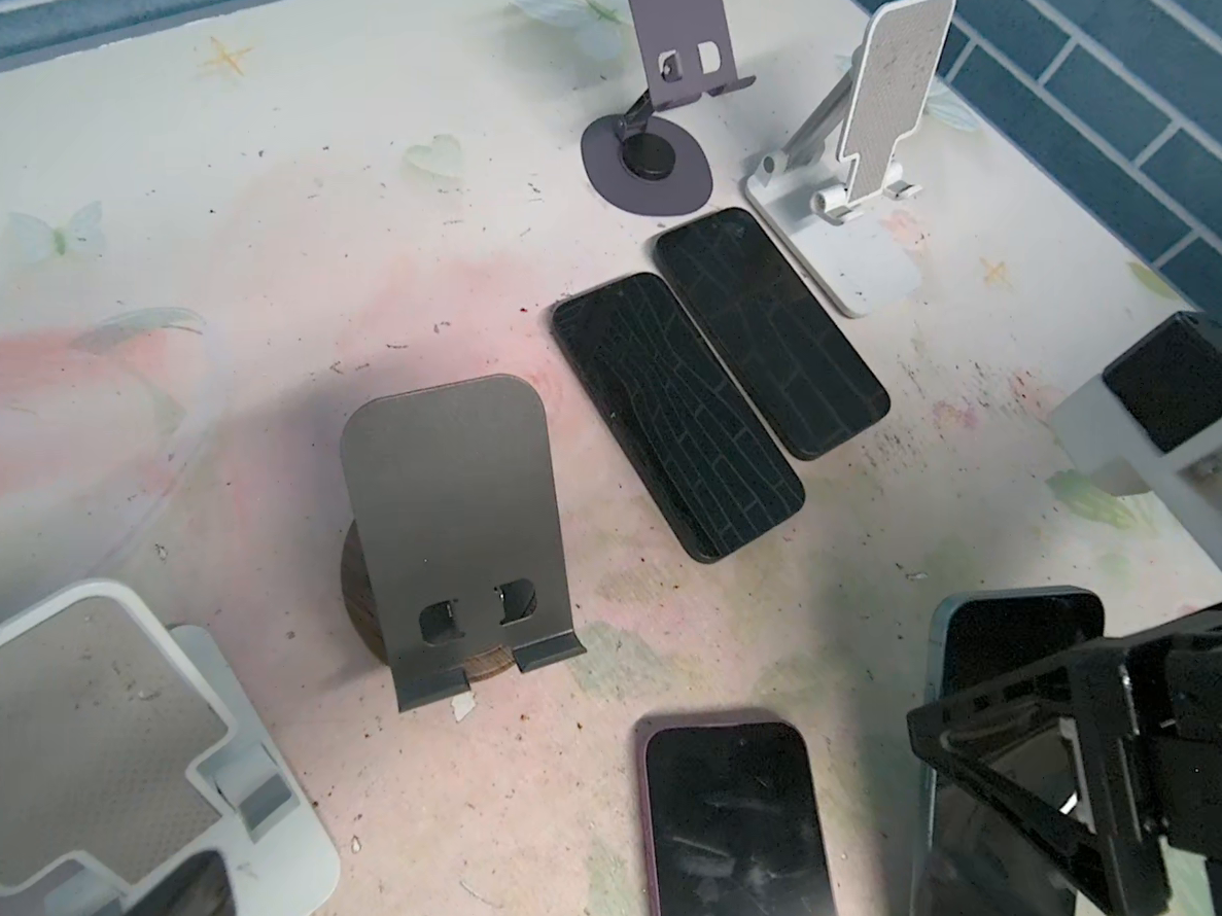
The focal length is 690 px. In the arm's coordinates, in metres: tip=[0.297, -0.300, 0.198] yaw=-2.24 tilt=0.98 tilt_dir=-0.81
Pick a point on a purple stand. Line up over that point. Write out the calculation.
Purple stand: pixel (673, 33)
Spot straight below the gripper: (475, 858)
Gap right in the image ≈ 0.075 m
Gap up in the image ≈ 0.352 m
Image right, in the arm's axes = (cos(yaw), sin(yaw)) = (cos(-2.24), sin(-2.24)) = (-0.620, -0.784)
Image up, in the arm's axes = (-sin(yaw), cos(yaw)) = (0.784, -0.620)
Move = gap right × image right + gap up × image up = 0.075 × (-0.620, -0.784) + 0.352 × (0.784, -0.620) = (0.229, -0.277) m
Goal = tip + move = (0.297, -0.300) + (0.229, -0.277) = (0.526, -0.577) m
Distance to move = √(0.229² + (-0.277)²) = 0.359 m
Lined up before moving (within 0.02 m)? 0.359 ≥ 0.02, so no
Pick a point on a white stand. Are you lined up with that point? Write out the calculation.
White stand: pixel (884, 112)
Spot straight below the gripper: (475, 858)
Gap right in the image ≈ 0.195 m
Gap up in the image ≈ 0.331 m
Image right, in the arm's axes = (cos(yaw), sin(yaw)) = (cos(-2.24), sin(-2.24)) = (-0.620, -0.784)
Image up, in the arm's axes = (-sin(yaw), cos(yaw)) = (0.784, -0.620)
Move = gap right × image right + gap up × image up = 0.195 × (-0.620, -0.784) + 0.331 × (0.784, -0.620) = (0.139, -0.358) m
Goal = tip + move = (0.297, -0.300) + (0.139, -0.358) = (0.436, -0.658) m
Distance to move = √(0.139² + (-0.358)²) = 0.384 m
Lined up (within 0.02 m)? 0.384 ≥ 0.02, so no
